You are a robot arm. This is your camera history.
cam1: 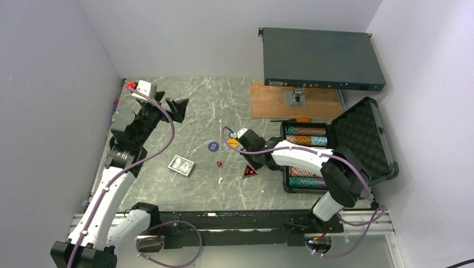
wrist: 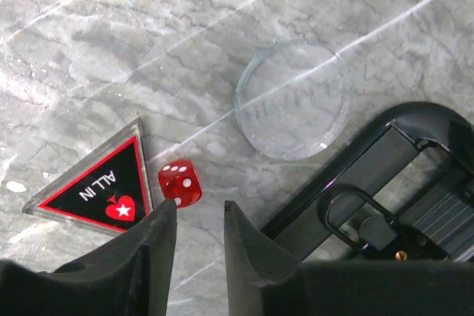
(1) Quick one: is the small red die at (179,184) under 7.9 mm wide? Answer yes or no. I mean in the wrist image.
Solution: no
